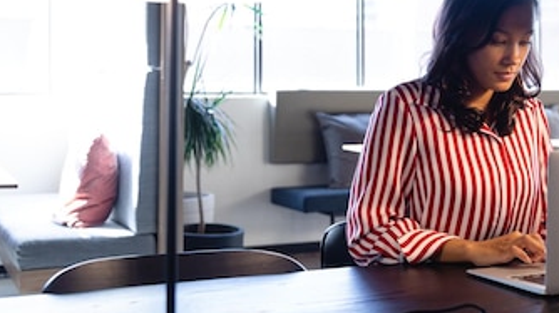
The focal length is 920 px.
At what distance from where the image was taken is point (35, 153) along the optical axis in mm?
5195

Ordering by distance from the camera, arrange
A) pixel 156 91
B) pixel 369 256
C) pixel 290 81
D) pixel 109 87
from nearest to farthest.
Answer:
1. pixel 369 256
2. pixel 156 91
3. pixel 109 87
4. pixel 290 81

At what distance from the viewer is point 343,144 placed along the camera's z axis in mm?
5584

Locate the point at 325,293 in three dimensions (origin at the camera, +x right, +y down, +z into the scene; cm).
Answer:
(7, 22, 148)

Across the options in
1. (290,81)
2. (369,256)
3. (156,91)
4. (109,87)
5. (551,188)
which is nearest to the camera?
(551,188)

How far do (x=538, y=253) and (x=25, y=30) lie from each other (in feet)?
13.9

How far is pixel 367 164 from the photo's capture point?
1.93 m

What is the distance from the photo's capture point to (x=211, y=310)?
1.39m

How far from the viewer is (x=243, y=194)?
5.77m

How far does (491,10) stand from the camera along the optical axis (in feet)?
6.22

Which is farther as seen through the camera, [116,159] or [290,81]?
[290,81]

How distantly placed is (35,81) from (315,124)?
1.68 meters

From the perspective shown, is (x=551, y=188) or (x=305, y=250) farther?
(x=305, y=250)

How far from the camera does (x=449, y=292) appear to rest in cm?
147

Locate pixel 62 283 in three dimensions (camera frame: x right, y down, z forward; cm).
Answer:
(-35, 21, 157)

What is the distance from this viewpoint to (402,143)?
1.93 metres

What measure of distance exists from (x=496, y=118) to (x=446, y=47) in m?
0.19

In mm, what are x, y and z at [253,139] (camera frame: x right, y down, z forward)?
(-159, -105, 5770)

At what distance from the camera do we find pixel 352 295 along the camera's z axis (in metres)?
1.46

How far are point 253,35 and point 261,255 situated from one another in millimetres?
4355

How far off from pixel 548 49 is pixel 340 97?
2111mm

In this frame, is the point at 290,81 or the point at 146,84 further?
the point at 290,81

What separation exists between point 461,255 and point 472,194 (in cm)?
25
